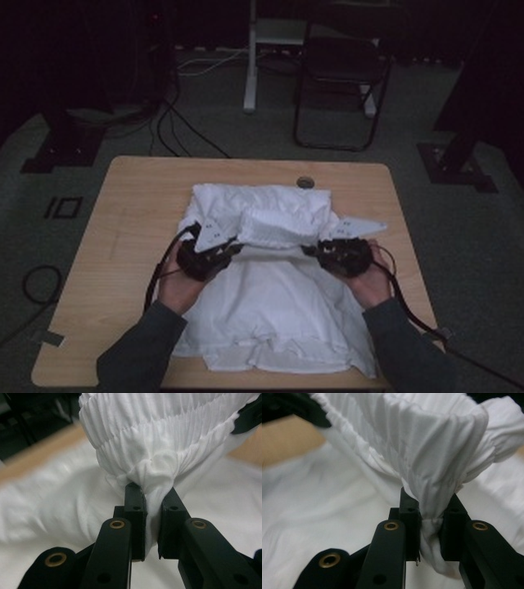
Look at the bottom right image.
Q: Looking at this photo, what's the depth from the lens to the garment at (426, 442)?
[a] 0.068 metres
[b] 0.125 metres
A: a
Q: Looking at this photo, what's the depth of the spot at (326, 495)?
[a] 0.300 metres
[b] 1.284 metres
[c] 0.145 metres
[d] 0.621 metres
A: a
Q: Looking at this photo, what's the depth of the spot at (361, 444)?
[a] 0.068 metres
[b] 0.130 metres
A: b
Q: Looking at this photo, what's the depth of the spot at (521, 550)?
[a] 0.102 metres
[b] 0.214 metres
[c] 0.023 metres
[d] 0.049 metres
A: b
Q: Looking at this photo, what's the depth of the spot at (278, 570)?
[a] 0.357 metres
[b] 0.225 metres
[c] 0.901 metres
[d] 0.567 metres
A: b
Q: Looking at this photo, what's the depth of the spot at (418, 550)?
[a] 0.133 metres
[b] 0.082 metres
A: b
